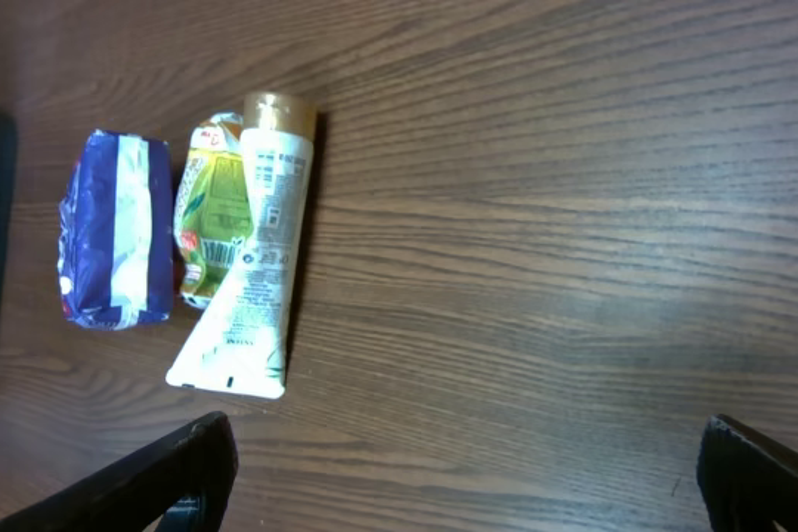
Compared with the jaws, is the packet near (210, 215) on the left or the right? Left
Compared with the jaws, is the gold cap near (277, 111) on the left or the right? Left
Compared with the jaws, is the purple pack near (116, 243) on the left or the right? Left
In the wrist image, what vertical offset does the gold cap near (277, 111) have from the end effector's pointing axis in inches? 1.3 inches up
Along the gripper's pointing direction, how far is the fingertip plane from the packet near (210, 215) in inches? Roughly 9.8 inches
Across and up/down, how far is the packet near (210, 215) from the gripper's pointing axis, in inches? 7.2 inches left and 1.5 inches down
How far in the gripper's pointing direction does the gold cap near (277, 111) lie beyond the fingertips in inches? Roughly 9.9 inches
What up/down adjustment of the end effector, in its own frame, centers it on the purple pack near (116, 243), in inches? 1.9 inches down
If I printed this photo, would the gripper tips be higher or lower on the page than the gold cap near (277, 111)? Lower
